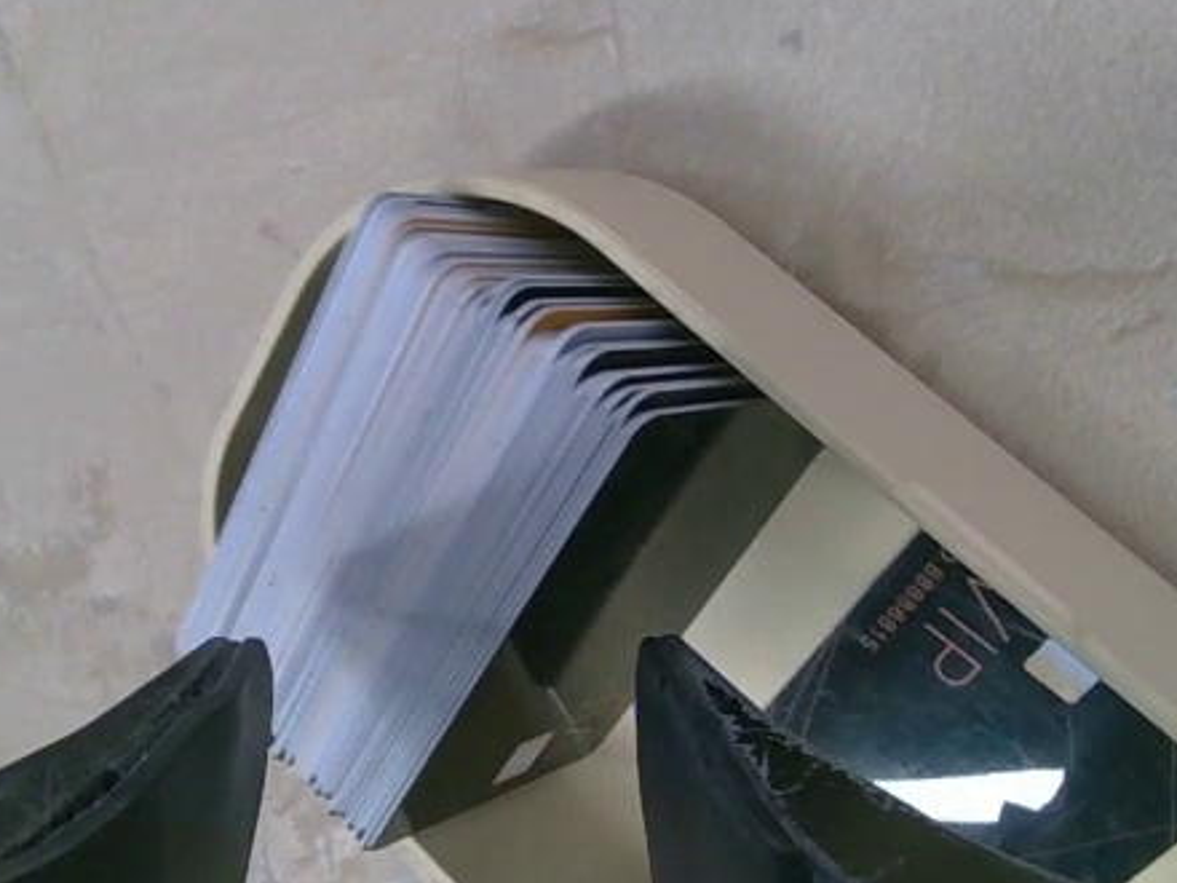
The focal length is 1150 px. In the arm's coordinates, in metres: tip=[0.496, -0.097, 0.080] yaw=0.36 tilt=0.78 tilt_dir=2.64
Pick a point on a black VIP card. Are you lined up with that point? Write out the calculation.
Black VIP card: pixel (945, 699)
Where the gripper would land, going straight down: (461, 655)
Error right in the picture ≈ 0.051 m
Error up in the picture ≈ -0.014 m
Picture right, in the arm's axes = (cos(yaw), sin(yaw)) = (cos(0.36), sin(0.36)) = (0.936, 0.352)
Picture up, in the arm's axes = (-sin(yaw), cos(yaw)) = (-0.352, 0.936)
Move = error right * picture right + error up * picture up = 0.051 * (0.936, 0.352) + (-0.014) * (-0.352, 0.936) = (0.053, 0.005) m
Goal = tip + move = (0.496, -0.097) + (0.053, 0.005) = (0.549, -0.092) m
Length of the move = sqrt(0.053^2 + 0.005^2) = 0.053 m
Lined up (within 0.02 m)? 0.053 >= 0.02, so no
